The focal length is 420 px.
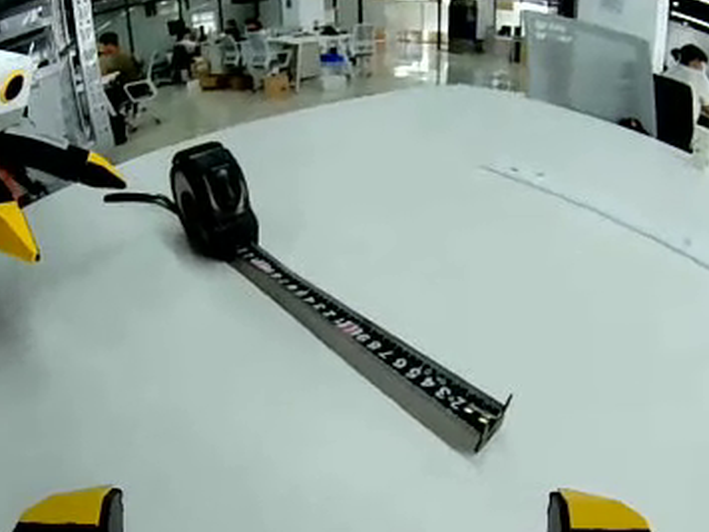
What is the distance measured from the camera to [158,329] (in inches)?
10.14

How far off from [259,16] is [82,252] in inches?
247.64

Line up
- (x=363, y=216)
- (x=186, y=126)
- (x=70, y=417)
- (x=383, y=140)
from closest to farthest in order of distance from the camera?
(x=70, y=417) → (x=363, y=216) → (x=383, y=140) → (x=186, y=126)

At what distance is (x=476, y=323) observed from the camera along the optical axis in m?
0.26

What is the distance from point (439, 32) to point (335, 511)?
5830 mm

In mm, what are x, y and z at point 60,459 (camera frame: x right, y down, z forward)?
(-157, 102, 168)

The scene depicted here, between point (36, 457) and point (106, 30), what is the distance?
21.595 feet

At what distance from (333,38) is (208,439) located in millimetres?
5173

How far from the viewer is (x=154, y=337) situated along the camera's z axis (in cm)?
25.1

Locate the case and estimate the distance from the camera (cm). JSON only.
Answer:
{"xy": [216, 198], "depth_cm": 30.7}

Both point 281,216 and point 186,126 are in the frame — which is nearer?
point 281,216

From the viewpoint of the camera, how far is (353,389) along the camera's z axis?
0.22 meters

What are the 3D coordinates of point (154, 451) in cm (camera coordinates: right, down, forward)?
(-10.0, 9.2, 18.0)

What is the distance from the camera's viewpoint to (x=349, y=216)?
14.96 inches

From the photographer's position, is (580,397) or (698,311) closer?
(580,397)

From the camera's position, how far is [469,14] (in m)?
4.96

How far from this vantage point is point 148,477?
0.548ft

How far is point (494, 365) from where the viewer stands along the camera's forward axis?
0.23 metres
